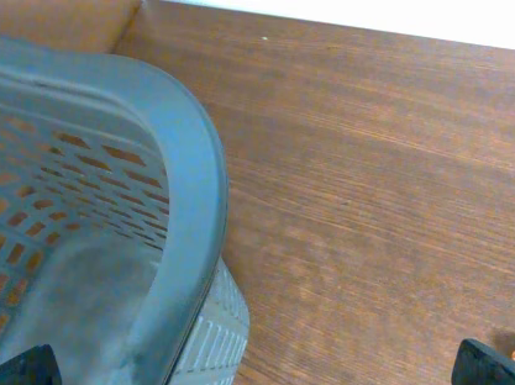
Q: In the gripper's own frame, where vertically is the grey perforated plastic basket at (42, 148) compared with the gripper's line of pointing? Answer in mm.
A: Up: 6 mm
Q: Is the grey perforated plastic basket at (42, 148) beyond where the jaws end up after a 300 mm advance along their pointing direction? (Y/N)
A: N
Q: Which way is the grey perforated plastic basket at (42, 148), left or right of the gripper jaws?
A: Left
